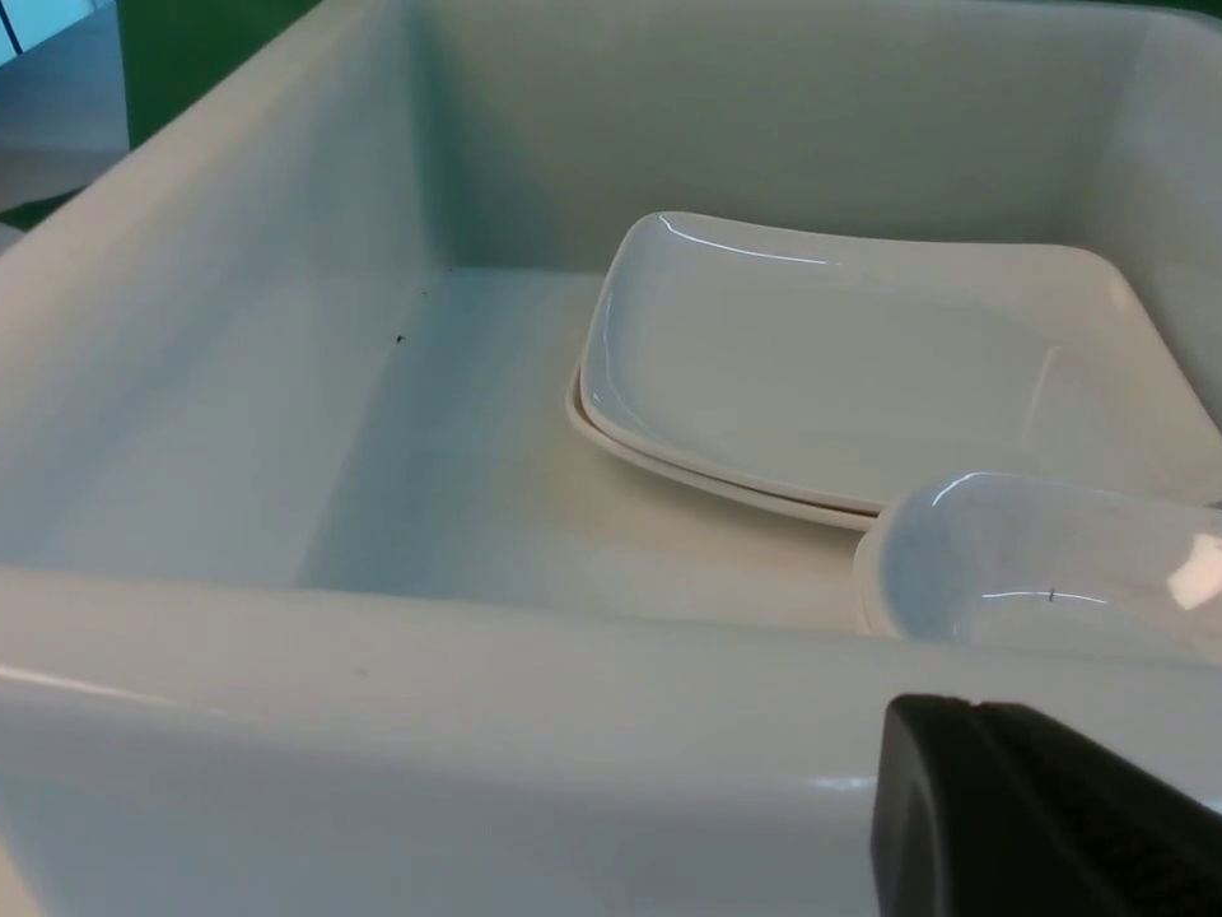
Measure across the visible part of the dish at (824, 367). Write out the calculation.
Real size ~ 23.6 cm
Edges: (585, 346), (1198, 400)
Size in the image = sqrt((1198 - 585)**2 + (400 - 346)**2) = 615 px
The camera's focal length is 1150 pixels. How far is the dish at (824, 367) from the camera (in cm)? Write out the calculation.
Depth = focal length * real size / size in the image = 1150 * 23.6 / 615 = 44.1 cm
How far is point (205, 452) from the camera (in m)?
0.306
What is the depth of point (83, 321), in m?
0.243
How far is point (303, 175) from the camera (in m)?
0.380
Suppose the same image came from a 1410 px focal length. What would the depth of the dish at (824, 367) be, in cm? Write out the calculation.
Depth = focal length * real size / size in the image = 1410 * 23.6 / 615 = 54.1 cm
